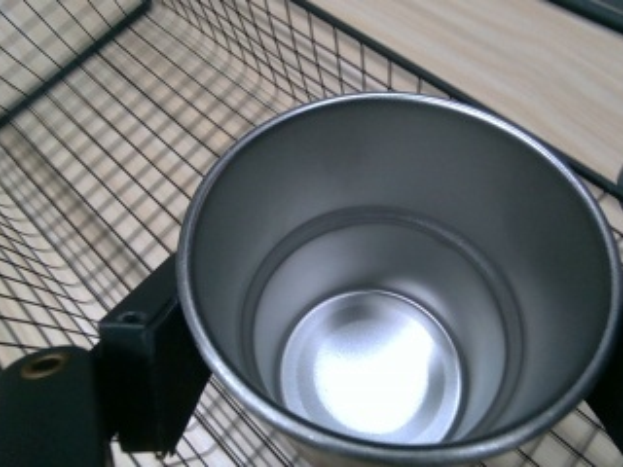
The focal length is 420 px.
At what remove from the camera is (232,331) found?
0.082m

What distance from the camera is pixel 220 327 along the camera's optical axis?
0.246 ft

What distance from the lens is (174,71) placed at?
0.837 feet

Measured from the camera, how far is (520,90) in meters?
0.212

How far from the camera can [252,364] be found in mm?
89

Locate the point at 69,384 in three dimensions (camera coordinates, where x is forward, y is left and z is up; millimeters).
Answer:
(58, 32, -20)

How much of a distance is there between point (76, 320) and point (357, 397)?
0.509 feet

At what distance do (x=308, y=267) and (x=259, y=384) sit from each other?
0.034m

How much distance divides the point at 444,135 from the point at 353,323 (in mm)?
64

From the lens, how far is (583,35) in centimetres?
21.7

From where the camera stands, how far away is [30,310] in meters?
0.213

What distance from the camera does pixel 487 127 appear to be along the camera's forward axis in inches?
2.97

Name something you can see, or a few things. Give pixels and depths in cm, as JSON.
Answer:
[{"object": "round steel cup", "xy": [396, 281], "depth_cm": 12.0}]

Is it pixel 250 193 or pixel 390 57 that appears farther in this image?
pixel 390 57

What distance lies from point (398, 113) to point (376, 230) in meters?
0.034

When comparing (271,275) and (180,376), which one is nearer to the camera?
(180,376)

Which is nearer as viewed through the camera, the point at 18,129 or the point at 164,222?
the point at 164,222

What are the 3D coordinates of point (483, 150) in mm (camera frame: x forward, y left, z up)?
(79, -33, 16)
